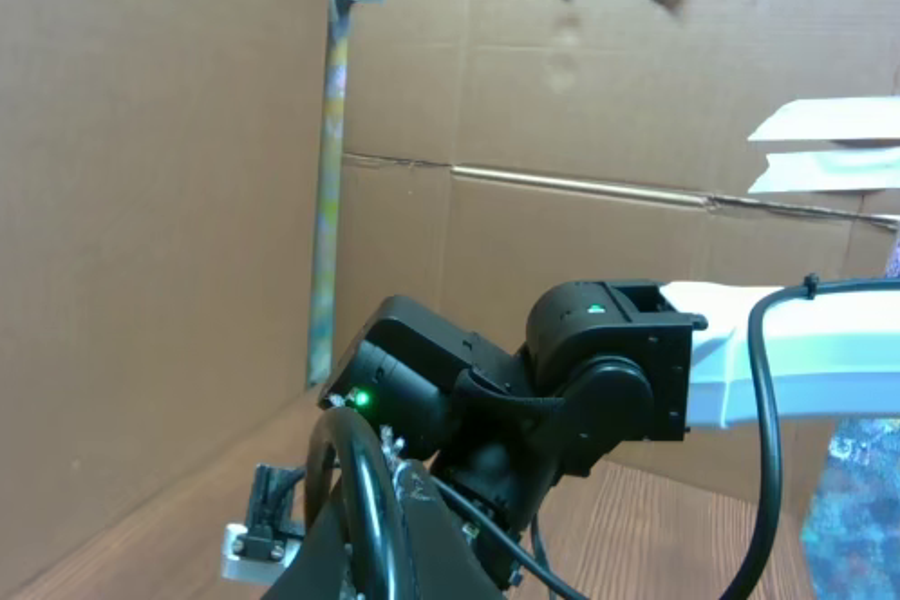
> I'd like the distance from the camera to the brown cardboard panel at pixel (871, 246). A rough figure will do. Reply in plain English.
The brown cardboard panel at pixel (871, 246) sits 74 centimeters from the camera.
